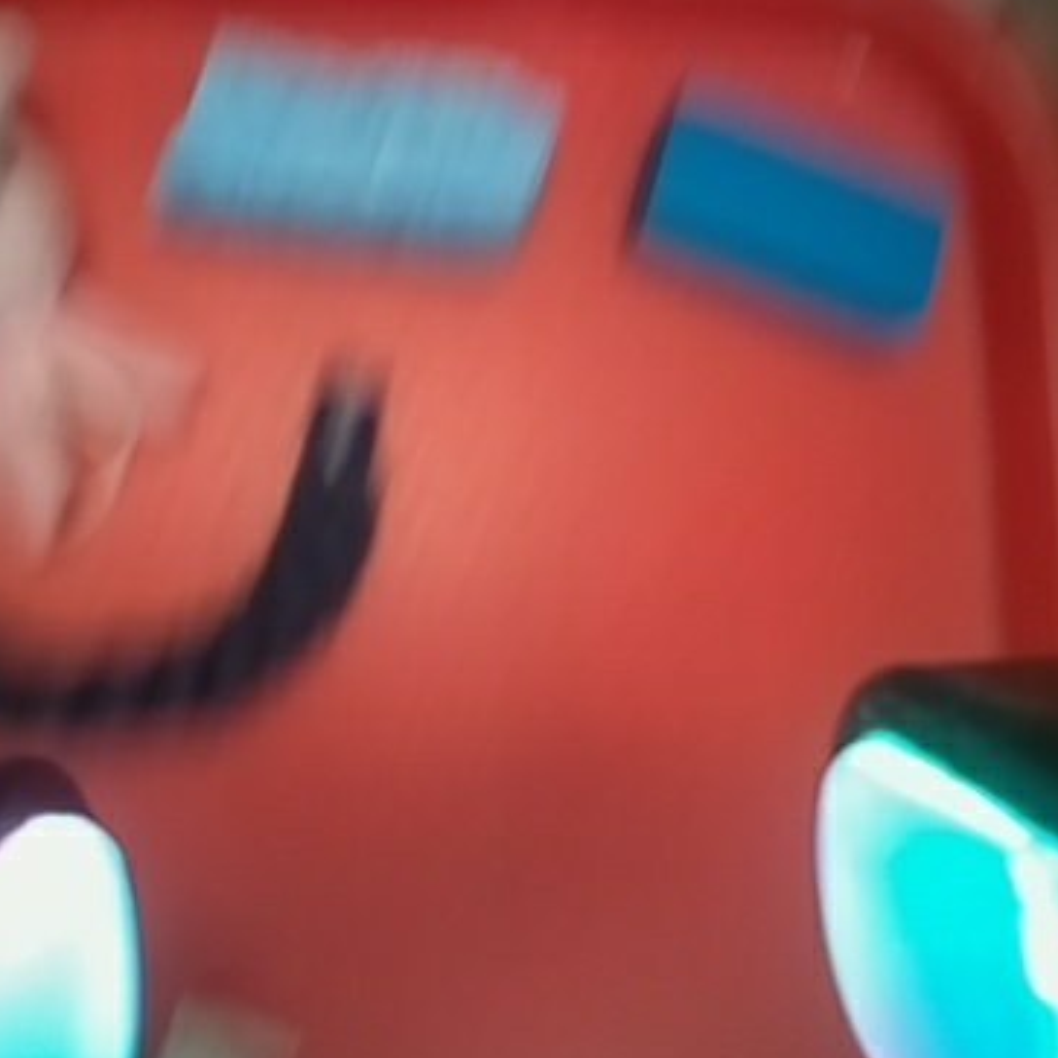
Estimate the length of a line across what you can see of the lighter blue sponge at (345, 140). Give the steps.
Real size ~ 7.4 cm
Edge pixels: (180, 130), (549, 153)
Size in the image = sqrt((549 - 180)**2 + (153 - 130)**2) = 370 px
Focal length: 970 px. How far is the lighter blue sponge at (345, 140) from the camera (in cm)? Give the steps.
Depth = focal length * real size / size in the image = 970 * 7.4 / 370 = 19.4 cm
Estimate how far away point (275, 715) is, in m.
0.184
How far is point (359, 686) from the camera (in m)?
0.187
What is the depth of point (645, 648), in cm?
19.5
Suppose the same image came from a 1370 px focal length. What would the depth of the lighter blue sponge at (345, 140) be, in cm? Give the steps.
Depth = focal length * real size / size in the image = 1370 * 7.4 / 370 = 27.4 cm
